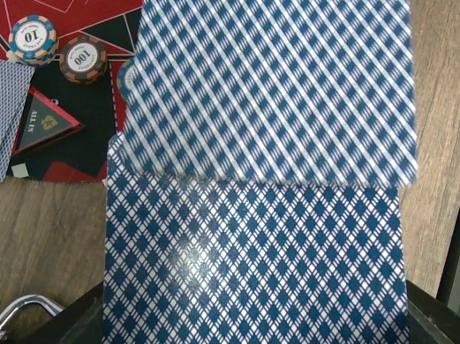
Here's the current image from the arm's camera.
How wide must the gripper open to fit around the chip at column 84, row 63, in centimeters?
About 4.1 centimeters.
